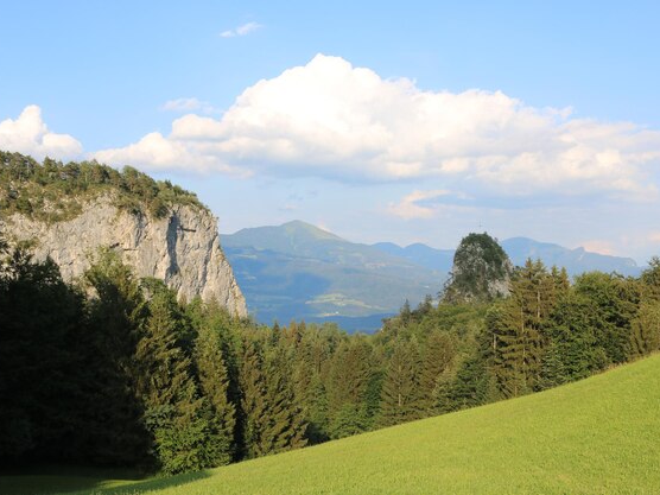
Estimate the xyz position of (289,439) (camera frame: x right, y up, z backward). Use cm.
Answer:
(-392, -1837, -5742)

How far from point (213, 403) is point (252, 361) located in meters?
8.90

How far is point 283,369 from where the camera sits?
2409 inches

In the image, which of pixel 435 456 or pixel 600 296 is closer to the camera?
pixel 435 456

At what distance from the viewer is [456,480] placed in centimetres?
2136

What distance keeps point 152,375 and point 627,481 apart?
103 feet

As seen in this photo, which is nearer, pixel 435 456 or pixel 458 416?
pixel 435 456

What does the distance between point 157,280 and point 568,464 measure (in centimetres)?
6338

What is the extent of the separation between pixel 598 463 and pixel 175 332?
3417 centimetres

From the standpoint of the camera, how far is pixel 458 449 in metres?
28.8

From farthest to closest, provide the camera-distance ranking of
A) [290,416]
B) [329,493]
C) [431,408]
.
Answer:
[431,408], [290,416], [329,493]

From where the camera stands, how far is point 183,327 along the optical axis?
5902 centimetres

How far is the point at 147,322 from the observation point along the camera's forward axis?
43198 millimetres

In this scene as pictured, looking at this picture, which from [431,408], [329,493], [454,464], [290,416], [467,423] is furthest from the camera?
[431,408]

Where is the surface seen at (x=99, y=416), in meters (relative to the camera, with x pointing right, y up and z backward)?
(-15.17, -11.08, -39.21)

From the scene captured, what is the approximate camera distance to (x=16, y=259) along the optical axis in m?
38.5

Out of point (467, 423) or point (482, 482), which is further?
point (467, 423)

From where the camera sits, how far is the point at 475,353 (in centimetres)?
7168

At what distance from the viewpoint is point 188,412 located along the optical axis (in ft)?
135

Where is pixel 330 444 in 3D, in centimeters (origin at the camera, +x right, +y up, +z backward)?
(3, -1380, -4217)

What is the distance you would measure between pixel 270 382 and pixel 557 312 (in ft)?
96.4

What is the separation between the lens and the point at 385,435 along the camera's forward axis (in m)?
41.3

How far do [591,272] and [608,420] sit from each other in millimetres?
39352
